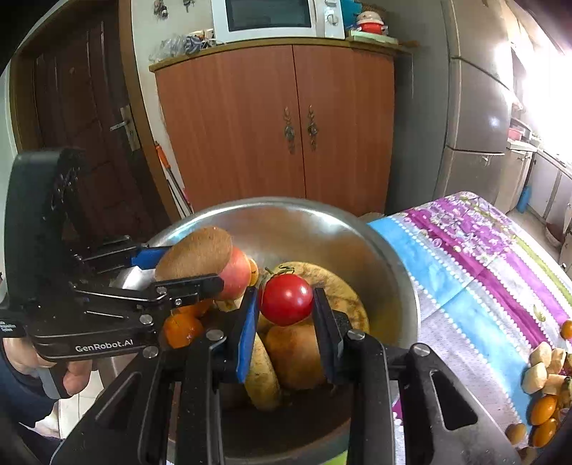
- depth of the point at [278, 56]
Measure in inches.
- It's roughly 18.8 in from the lens.
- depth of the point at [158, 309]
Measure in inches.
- It's roughly 4.0 in from the lens.
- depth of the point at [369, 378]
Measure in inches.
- It's roughly 2.1 in from the lens.
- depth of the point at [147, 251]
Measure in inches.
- It's roughly 6.0 in from the lens.
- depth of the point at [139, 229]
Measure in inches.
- It's roughly 45.1 in from the lens.
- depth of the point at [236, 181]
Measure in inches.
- It's roughly 27.0 in from the lens.
